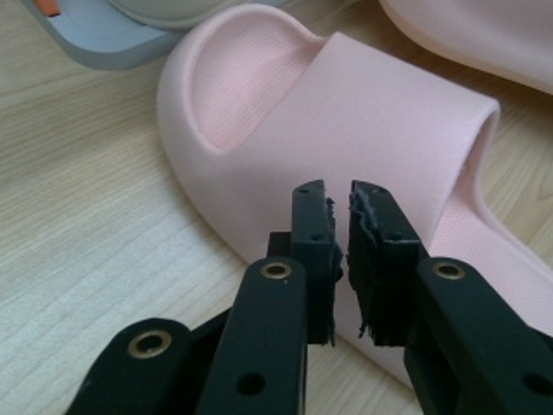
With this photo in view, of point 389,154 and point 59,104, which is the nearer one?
point 389,154

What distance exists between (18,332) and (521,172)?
0.923 ft

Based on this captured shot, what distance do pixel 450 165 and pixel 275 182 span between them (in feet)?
0.195

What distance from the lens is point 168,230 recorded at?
6.54 inches

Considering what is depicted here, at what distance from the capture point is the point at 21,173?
6.34 inches

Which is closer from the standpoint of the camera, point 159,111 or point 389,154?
point 389,154

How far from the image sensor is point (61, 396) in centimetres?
13.4

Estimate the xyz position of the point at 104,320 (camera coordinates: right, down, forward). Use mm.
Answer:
(-65, 43, 147)

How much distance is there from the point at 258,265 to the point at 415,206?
0.064 metres

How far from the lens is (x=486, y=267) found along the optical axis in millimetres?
178

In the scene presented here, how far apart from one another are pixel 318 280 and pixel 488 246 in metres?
0.142

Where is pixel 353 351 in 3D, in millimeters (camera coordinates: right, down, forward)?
(34, 64, 164)

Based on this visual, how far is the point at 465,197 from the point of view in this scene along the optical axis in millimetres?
178

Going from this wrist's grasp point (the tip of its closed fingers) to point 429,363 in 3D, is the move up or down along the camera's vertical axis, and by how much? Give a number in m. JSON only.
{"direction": "down", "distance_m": 0.024}

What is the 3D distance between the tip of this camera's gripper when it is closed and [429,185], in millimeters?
34

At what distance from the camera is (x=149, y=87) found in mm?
193

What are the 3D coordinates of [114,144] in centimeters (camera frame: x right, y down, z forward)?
(-7.4, -2.9, 17.6)

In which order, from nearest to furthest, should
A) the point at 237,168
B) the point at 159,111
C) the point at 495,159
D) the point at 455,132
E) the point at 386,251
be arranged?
the point at 386,251 < the point at 455,132 < the point at 237,168 < the point at 159,111 < the point at 495,159

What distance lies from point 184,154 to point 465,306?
124 millimetres

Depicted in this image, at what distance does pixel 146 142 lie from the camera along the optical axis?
180 mm

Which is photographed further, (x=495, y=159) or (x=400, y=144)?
(x=495, y=159)

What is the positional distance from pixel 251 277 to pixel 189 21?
16.0cm

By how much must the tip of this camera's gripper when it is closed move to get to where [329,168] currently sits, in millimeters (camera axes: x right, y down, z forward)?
(1, -20, 17)

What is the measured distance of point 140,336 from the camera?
6.2cm

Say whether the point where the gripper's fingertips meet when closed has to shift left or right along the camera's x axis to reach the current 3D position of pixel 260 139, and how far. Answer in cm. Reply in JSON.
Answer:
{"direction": "left", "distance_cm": 2.3}

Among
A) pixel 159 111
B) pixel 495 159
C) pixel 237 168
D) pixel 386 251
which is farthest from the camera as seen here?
pixel 495 159

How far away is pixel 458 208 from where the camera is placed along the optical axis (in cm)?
18.4
